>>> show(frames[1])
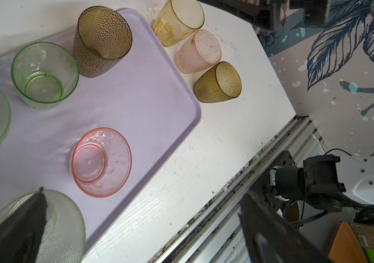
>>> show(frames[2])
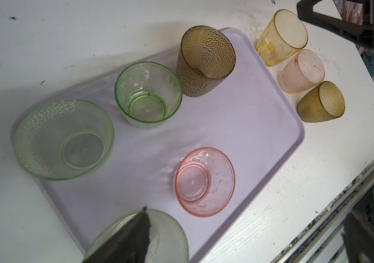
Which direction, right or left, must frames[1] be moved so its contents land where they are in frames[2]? right
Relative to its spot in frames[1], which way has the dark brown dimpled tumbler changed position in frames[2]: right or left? right
